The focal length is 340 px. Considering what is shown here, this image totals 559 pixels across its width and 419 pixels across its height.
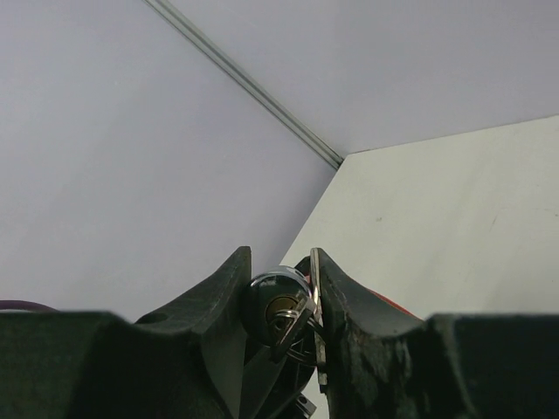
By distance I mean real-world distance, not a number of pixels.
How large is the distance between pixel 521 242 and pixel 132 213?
77.2cm

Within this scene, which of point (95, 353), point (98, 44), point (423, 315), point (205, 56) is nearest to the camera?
point (95, 353)

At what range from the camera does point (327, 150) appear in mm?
1009

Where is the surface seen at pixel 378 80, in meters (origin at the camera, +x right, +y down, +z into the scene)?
(0.183, -0.253, 0.647)

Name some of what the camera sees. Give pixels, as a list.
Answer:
- flat spare key [316, 287]

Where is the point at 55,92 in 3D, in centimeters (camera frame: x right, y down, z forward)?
(-49.8, -26.7, 74.2)

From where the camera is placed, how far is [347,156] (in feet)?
3.20

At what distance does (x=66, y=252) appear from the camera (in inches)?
30.20

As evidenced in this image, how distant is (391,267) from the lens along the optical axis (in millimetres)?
578

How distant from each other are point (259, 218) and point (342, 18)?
54.2 centimetres

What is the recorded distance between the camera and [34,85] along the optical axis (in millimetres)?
725

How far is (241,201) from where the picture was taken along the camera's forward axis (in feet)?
3.05

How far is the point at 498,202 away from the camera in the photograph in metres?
0.49

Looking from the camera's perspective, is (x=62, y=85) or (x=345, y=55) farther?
(x=62, y=85)

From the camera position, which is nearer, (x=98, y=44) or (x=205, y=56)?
(x=98, y=44)

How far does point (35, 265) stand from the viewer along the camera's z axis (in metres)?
0.74

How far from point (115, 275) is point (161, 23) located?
0.62m

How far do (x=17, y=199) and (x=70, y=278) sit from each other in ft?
0.67
